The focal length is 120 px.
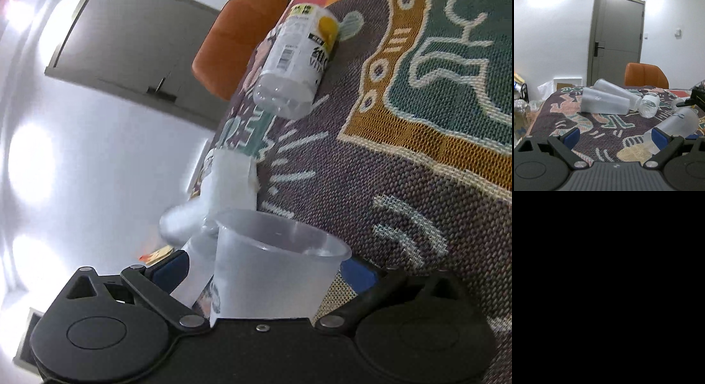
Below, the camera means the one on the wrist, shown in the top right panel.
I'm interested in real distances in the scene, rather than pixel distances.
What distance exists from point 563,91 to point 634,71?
62.3 centimetres

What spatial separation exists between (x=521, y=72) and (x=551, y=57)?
21.85 inches

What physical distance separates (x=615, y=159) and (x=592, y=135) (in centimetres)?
8.9

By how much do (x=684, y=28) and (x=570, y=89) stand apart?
4.219 feet

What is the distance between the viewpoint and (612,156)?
0.214 metres

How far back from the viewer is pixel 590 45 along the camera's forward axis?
1.673 meters

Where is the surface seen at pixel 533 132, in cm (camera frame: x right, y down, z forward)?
(-19.6, 9.2, 25.5)

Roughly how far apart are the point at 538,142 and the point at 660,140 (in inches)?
4.41

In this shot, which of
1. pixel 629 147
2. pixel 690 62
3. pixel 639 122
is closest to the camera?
pixel 629 147

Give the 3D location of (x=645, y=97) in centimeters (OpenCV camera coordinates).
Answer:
(12.0, 0.6, 39.7)

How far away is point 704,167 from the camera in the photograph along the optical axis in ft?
0.137

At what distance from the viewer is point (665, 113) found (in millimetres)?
418

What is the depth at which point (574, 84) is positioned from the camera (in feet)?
5.829

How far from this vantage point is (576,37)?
1.581 m

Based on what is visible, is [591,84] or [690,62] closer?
[690,62]

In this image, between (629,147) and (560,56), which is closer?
(629,147)

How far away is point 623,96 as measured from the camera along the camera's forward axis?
423 mm

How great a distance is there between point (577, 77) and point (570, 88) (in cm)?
121.7

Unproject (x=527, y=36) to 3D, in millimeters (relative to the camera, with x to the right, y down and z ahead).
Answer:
(-1224, -886, 1338)

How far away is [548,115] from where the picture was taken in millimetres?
337

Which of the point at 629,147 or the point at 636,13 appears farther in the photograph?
the point at 636,13

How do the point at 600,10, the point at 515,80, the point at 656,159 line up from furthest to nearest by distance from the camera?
the point at 600,10
the point at 515,80
the point at 656,159

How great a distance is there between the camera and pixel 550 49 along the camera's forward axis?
5.025ft
